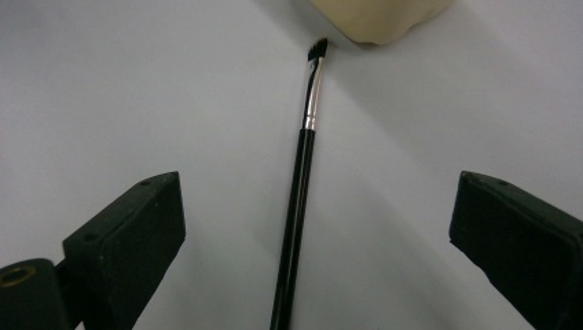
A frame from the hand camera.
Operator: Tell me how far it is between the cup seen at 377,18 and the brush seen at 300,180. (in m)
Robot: 0.08 meters.
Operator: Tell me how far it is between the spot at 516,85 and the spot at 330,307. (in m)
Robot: 0.14 meters.
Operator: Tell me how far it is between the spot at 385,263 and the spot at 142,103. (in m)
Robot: 0.14 meters.
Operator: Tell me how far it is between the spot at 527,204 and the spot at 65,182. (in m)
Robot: 0.17 meters.
